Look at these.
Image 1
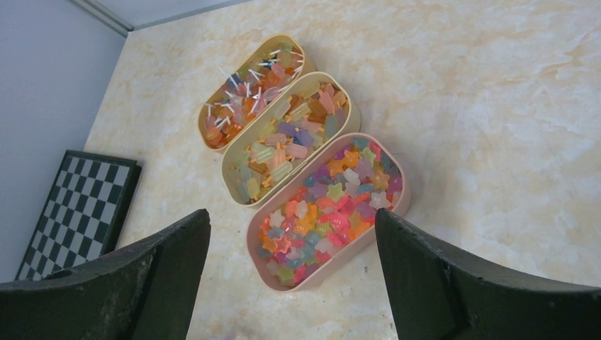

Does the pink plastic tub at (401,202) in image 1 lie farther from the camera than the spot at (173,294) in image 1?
yes
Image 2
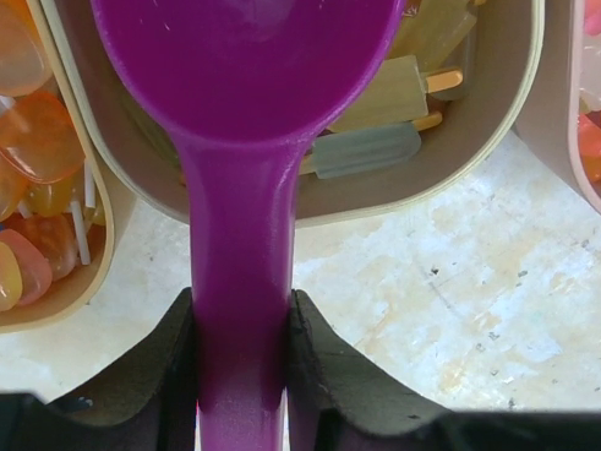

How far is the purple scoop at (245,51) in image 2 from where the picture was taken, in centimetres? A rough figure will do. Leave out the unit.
10
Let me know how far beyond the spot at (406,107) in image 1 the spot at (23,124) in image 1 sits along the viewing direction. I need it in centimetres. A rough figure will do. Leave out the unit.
32
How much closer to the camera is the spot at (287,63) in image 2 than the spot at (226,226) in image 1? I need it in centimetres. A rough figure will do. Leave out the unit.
33
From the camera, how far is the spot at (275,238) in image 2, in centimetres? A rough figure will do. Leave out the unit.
11
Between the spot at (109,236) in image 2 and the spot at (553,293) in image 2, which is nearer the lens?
spot at (109,236) in image 2
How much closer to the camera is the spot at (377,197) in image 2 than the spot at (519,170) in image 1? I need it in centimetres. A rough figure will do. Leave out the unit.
13
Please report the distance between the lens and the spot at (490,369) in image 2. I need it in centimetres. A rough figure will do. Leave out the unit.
22
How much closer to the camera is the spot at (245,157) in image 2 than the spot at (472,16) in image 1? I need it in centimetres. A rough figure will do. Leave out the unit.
23
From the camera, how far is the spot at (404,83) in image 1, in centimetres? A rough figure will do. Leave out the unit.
36
